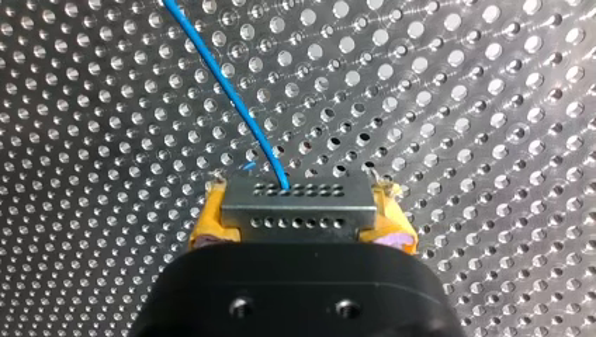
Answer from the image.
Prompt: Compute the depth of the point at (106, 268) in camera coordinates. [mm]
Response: 382 millimeters

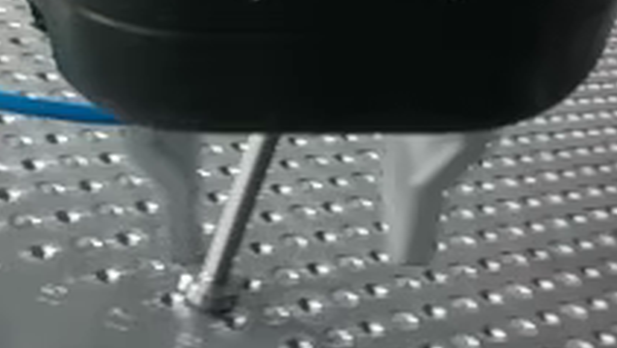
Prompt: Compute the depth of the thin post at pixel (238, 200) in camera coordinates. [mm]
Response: 243 millimeters

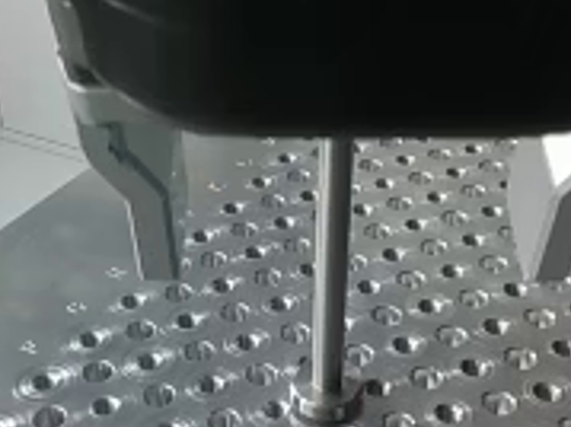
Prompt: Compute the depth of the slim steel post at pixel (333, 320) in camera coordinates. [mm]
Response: 240 millimeters

